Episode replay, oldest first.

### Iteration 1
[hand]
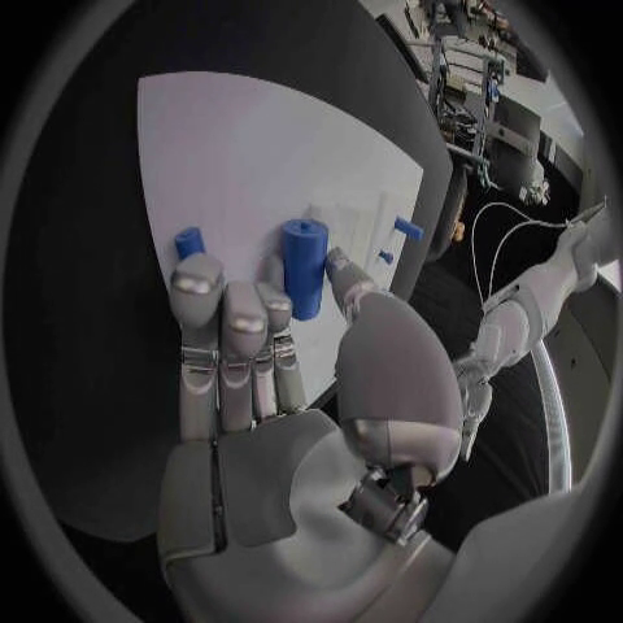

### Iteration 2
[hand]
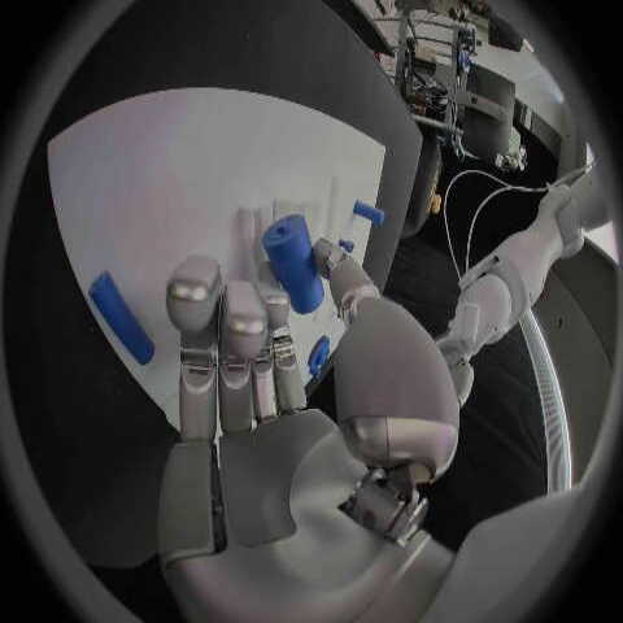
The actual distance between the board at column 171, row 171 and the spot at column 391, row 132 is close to fourteen inches.
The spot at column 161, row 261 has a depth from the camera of three inches.
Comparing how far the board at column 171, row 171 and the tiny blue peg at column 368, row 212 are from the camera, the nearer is the board.
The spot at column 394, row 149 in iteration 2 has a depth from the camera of eleven inches.
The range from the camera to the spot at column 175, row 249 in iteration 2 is four inches.
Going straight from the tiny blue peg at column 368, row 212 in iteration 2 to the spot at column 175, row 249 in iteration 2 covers nine inches.
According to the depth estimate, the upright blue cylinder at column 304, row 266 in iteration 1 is five inches from the camera.
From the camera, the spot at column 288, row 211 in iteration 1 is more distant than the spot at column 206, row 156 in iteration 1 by two inches.
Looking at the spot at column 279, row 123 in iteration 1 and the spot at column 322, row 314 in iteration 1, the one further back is the spot at column 322, row 314 in iteration 1.
